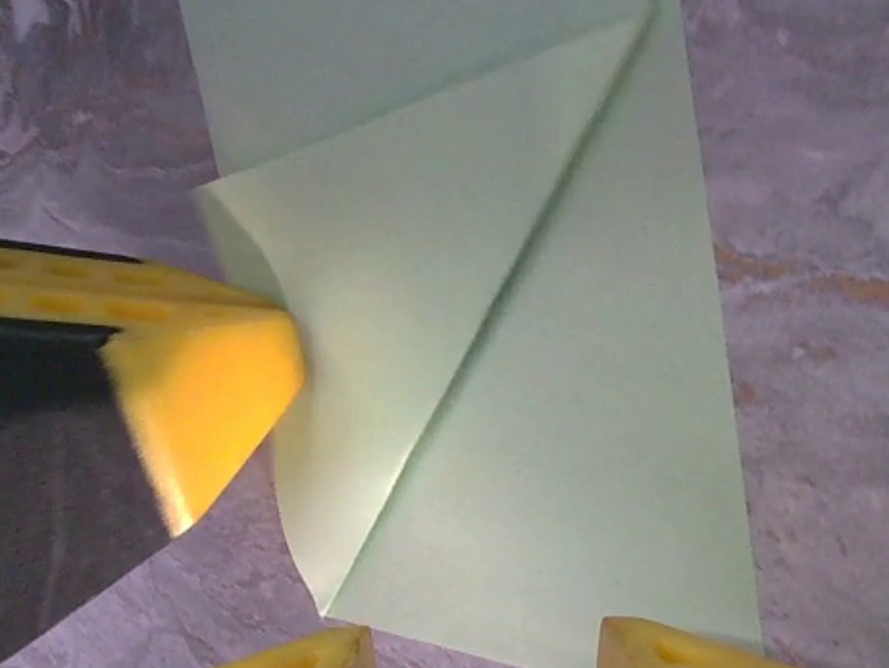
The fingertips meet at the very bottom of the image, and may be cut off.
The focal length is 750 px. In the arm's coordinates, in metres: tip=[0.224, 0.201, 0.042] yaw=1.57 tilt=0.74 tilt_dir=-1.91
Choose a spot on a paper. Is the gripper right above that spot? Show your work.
Paper: at (453, 108)
Going straight down, the gripper lands at: (611, 573)
Error right in the picture ≈ -0.027 m
Error up in the picture ≈ 0.070 m
Picture right, in the arm's axes = (cos(yaw), sin(yaw)) = (cos(1.57), sin(1.57)) = (0.001, 1.000)
Picture up, in the arm's axes = (-sin(yaw), cos(yaw)) = (-1.000, 0.001)
Move = error right × picture right + error up × picture up = -0.027 × (0.001, 1.000) + 0.070 × (-1.000, 0.001) = (-0.070, -0.027) m
Target = tip + move = (0.224, 0.201) + (-0.070, -0.027) = (0.154, 0.174) m
Length of the move = √((-0.070)² + (-0.027)²) = 0.075 m
Lined up (within 0.02 m)? 0.075 ≥ 0.02, so no
